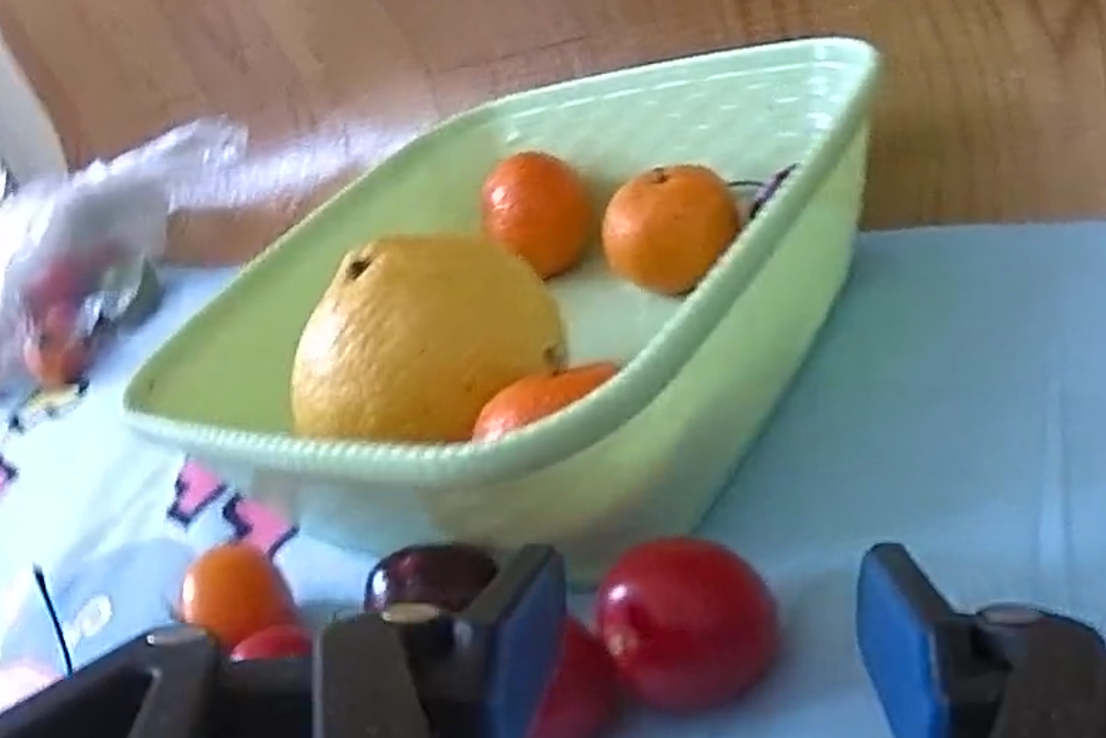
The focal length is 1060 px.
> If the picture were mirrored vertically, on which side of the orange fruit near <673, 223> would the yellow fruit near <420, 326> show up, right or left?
Left.
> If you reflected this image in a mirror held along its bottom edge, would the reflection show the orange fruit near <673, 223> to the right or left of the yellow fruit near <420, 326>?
Right.
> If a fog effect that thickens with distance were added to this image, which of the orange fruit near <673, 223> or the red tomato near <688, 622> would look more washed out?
The orange fruit.
